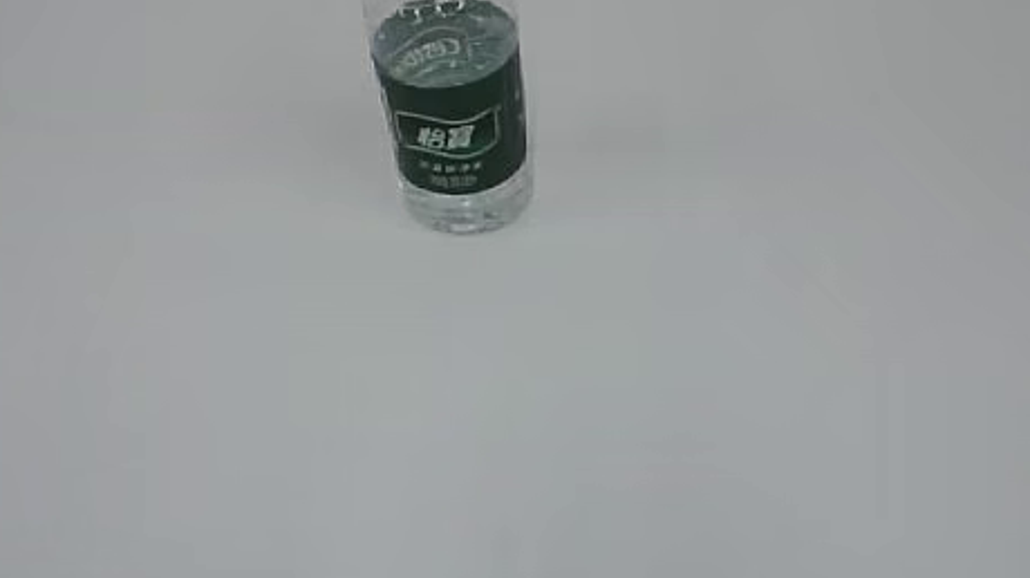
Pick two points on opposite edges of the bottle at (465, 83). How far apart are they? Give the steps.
Real span: about 5.4 cm
Edge pixels: (384, 93), (520, 78)
Span in pixels = sqrt((520 - 384)^2 + (93 - 78)^2) = 137 px
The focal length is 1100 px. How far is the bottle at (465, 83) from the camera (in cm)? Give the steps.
Depth = focal length * real span / span in pixels = 1100 * 5.4 / 137 = 43.4 cm
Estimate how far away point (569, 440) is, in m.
0.42
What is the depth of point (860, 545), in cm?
38.8
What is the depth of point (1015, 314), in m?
0.45
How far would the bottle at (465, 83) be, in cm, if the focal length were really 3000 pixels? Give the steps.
Depth = focal length * real span / span in pixels = 3000 * 5.4 / 137 = 118.2 cm
